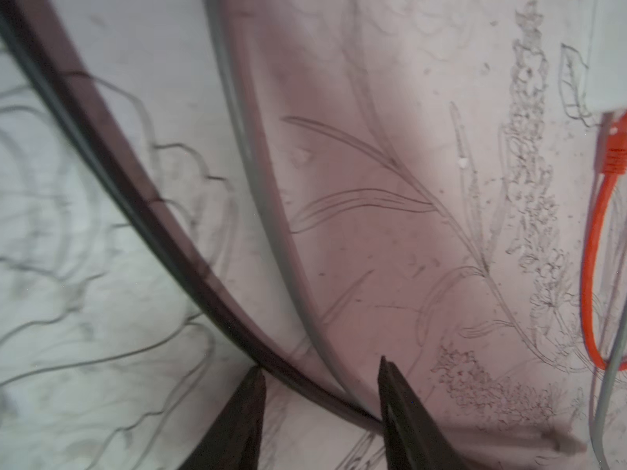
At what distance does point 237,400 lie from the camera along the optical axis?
0.077 meters

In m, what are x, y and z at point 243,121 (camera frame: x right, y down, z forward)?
(-0.021, -0.032, 0.080)

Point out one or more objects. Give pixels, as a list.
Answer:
- dark cable (157, 227)

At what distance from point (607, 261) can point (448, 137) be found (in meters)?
0.182

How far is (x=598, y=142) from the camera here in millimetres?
152

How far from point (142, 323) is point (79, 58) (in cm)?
6.6

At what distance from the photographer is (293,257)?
9.4cm

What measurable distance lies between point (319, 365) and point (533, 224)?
5.38 inches

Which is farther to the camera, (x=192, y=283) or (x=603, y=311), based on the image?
(x=603, y=311)

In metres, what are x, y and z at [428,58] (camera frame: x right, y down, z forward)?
(0.044, -0.063, 0.098)

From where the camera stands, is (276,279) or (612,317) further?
(612,317)

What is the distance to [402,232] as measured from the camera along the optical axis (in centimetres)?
11.0

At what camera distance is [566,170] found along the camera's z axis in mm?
145

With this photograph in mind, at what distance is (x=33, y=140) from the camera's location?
0.064 meters

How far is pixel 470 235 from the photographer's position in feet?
0.414

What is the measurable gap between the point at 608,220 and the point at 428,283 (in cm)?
16.1

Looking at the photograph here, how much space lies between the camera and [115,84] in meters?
0.067

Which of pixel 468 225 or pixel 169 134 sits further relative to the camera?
pixel 468 225
